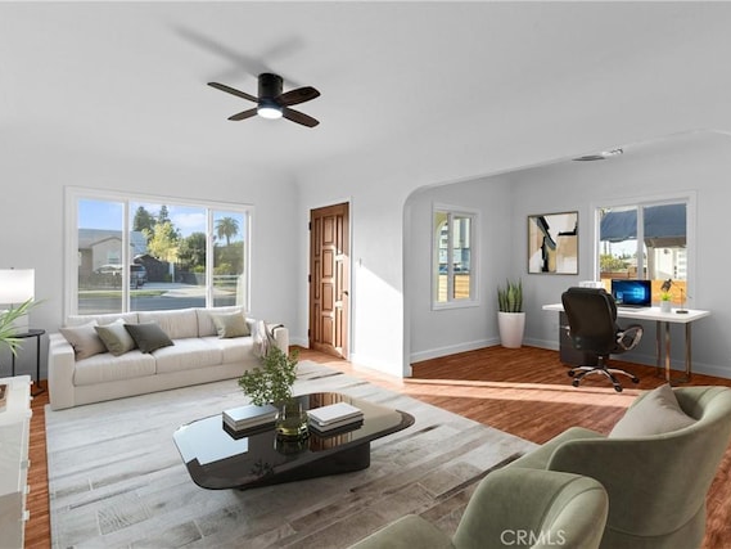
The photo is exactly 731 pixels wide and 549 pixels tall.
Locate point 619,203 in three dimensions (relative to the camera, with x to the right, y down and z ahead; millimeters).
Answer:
(3373, -938, 5514)

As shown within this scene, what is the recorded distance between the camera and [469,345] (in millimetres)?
6119

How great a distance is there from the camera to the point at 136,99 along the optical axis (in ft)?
11.7

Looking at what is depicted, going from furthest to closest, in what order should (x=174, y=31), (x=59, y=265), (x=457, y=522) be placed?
(x=59, y=265)
(x=174, y=31)
(x=457, y=522)

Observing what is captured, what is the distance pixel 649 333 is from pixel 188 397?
552 cm

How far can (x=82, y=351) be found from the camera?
3.97 meters

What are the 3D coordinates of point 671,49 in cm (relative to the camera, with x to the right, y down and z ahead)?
(196, -144, 266)

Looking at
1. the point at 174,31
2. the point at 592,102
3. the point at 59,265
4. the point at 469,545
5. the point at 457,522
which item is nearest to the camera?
the point at 469,545

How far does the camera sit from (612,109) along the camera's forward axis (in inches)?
118

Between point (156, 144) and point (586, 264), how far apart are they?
5801mm

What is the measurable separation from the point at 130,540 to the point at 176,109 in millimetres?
3367

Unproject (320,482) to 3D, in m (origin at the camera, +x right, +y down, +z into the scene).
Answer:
(-0.26, 1.22, 2.44)

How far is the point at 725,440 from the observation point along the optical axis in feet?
4.77

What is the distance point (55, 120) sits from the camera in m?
4.02

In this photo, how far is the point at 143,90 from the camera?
337cm

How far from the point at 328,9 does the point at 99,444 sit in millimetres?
3226

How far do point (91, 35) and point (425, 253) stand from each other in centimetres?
411

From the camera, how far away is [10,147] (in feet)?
14.6

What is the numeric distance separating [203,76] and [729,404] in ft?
11.8

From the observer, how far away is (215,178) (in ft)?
19.2

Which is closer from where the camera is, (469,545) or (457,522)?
(469,545)

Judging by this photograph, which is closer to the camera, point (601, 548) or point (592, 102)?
point (601, 548)

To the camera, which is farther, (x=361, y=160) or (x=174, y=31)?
(x=361, y=160)
